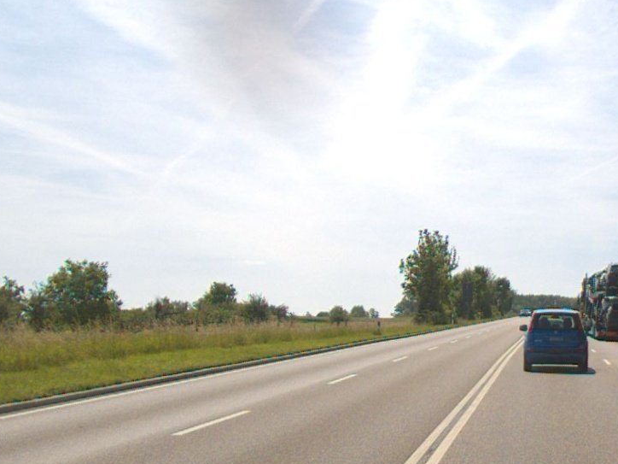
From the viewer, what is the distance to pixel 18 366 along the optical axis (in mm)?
27145

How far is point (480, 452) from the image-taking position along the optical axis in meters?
14.8

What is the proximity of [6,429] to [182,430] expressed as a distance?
2.25 metres

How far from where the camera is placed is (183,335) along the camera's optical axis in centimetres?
3950

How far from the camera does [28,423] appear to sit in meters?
19.1

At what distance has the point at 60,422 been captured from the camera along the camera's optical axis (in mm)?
19265

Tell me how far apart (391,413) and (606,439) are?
16.7 ft

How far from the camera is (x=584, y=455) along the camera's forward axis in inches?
577

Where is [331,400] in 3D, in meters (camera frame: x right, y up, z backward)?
(0.39, -2.76, -23.91)

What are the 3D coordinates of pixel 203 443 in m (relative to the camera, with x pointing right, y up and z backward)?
(-1.20, -2.33, -16.13)

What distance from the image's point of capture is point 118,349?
3325 centimetres

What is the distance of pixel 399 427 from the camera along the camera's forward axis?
59.8 feet

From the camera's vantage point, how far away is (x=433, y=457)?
1439cm

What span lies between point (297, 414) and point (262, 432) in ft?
10.8

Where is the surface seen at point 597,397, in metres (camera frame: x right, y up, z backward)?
(5.17, -2.84, -24.34)
